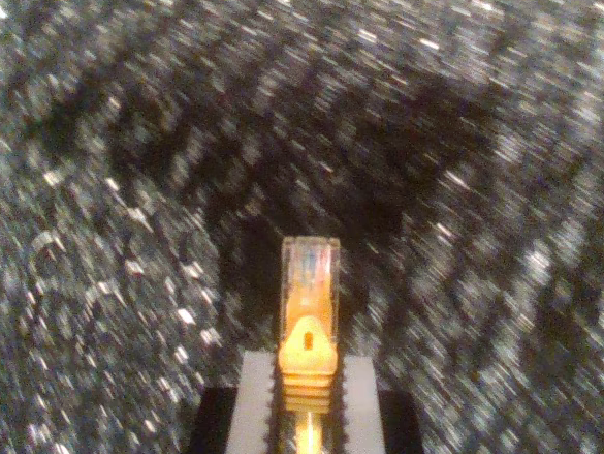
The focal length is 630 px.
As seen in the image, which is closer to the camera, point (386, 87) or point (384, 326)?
point (386, 87)

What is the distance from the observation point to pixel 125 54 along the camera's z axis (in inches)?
4.98

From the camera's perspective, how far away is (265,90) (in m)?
0.132

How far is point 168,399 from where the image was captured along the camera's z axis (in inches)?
6.49

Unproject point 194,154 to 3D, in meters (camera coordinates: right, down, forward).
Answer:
(-0.023, -0.016, 0.137)

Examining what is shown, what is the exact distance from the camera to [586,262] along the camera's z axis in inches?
6.20

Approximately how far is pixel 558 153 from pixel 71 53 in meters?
0.107

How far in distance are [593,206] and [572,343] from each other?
4.0 centimetres

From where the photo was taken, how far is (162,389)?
16.3 cm

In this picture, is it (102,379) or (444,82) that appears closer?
(444,82)

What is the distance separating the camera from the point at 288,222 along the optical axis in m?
0.147

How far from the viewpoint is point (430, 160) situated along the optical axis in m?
0.143

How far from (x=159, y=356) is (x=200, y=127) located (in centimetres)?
6.1

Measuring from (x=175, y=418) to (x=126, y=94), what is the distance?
8.6 cm

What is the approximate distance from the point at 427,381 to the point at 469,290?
0.029 metres

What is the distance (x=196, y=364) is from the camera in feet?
0.529

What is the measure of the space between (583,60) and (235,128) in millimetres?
76

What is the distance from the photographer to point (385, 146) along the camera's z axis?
0.460 feet

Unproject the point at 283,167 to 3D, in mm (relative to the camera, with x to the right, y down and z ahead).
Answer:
(-4, -13, 140)

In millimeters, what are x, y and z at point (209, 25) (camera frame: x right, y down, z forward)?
(-18, -40, 126)

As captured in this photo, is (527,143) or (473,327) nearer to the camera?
(527,143)
